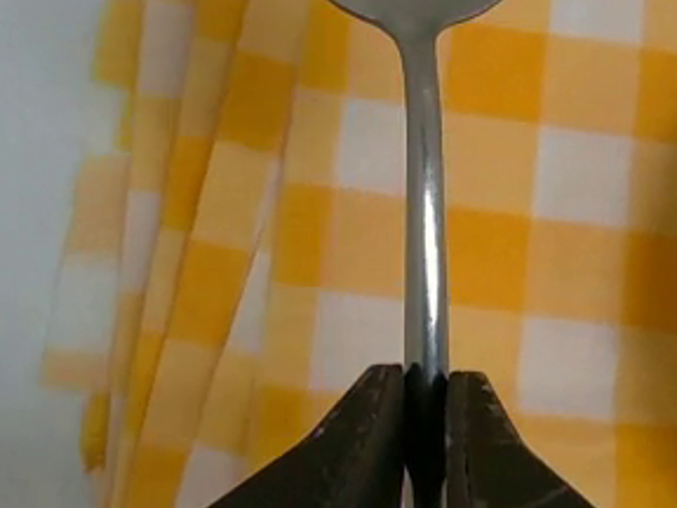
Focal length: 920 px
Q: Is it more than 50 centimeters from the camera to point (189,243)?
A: No.
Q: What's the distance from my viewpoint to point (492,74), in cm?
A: Estimated at 23.3 centimeters.
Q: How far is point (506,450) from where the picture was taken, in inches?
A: Estimated at 3.8 inches.
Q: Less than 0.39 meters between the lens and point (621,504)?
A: Yes.
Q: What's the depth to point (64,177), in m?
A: It's roughly 0.242 meters from the lens.
